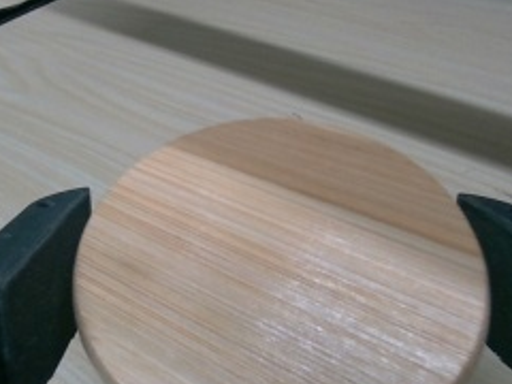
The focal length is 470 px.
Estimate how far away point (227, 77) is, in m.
0.275
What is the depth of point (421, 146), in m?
0.222
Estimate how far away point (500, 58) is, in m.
0.275
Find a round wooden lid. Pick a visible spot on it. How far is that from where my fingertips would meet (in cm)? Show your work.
Where the fingertips would meet: pixel (264, 212), depth ≈ 11.2 cm
Round wooden lid: pixel (282, 295), depth ≈ 7.0 cm
Forward = object depth − fingertip depth = 7.0 − 11.2 = -4.2 cm
Right of the fingertips ≈ -0.1 cm
Down from the fingertips ≈ 1.0 cm
Total distance = √(forward² + right² + down²) = √((-4.2)² + (-0.1)² + 1.0²) = 4.3 cm
